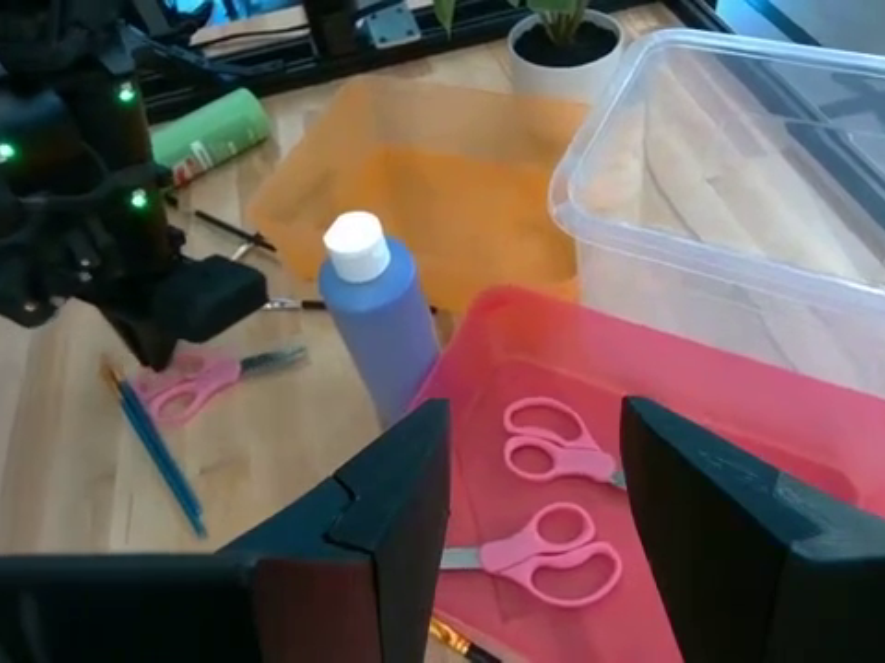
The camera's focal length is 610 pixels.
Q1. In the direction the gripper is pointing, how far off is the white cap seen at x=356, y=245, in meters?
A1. 0.173 m

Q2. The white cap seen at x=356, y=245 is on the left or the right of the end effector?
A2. Left

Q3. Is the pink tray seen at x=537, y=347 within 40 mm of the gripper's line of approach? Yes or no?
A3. No

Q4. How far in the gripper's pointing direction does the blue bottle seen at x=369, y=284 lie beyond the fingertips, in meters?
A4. 0.180 m

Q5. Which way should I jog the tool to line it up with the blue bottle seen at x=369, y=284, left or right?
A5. Left

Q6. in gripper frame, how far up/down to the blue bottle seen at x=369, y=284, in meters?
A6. 0.025 m down

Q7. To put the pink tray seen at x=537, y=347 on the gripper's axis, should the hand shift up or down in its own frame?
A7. Down

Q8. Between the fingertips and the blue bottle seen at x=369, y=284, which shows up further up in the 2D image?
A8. The blue bottle seen at x=369, y=284

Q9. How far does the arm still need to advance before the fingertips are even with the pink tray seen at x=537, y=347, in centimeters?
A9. 27.9 cm

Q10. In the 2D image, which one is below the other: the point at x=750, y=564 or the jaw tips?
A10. The point at x=750, y=564

